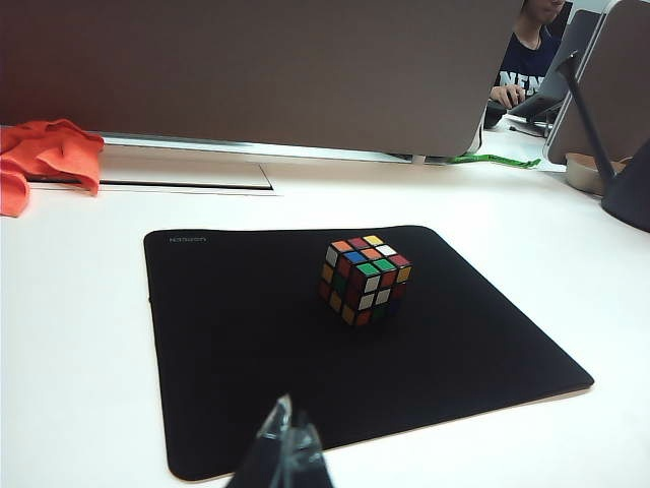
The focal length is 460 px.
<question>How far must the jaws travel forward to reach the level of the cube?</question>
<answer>roughly 26.4 centimeters</answer>
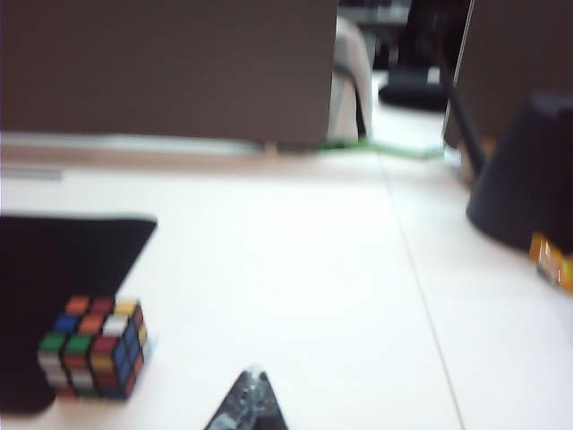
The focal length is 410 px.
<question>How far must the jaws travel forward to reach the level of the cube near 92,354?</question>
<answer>roughly 13.1 centimeters</answer>
